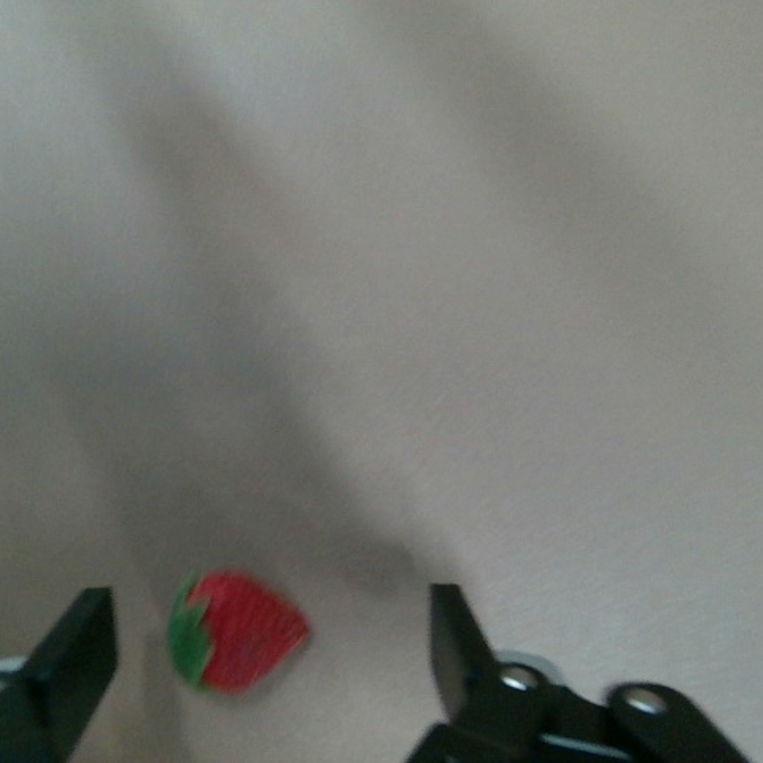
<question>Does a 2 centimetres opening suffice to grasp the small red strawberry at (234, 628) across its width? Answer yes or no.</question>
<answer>No.</answer>
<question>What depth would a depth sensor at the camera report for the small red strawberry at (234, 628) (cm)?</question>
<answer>17.5 centimetres.</answer>
